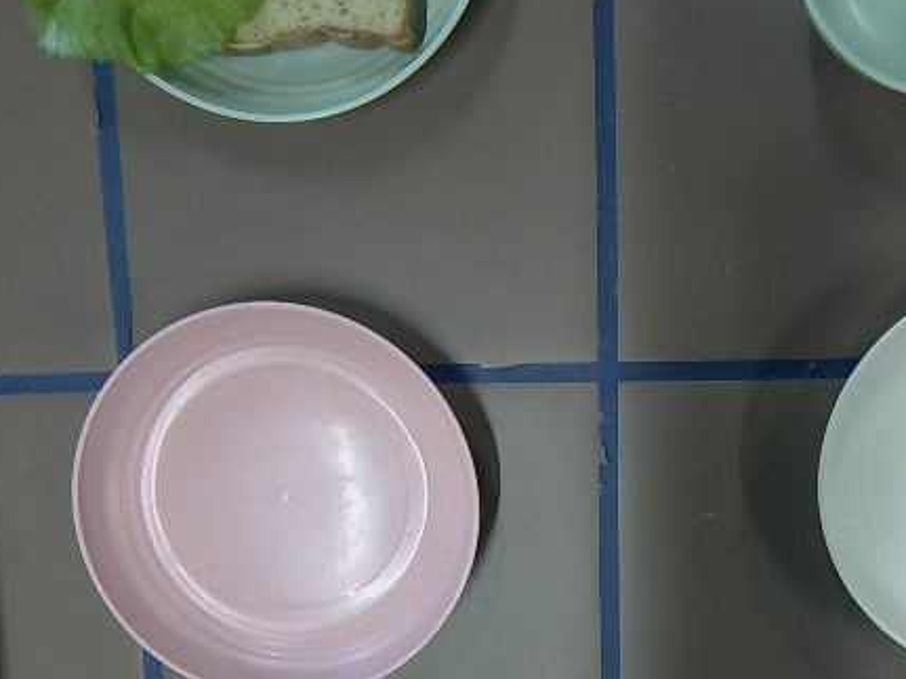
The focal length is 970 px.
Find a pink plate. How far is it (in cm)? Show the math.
Location: (276, 490)
Endpoints: (74, 502), (476, 502)
Size in the image = 476 − 74 = 402 px
Actual size ≈ 19.8 cm
Depth = focal length × actual size ÷ size in the image = 970 × 19.8 ÷ 402 = 47.8 cm
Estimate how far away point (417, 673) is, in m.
0.514
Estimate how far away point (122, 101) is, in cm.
47.0
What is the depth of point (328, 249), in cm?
48.0
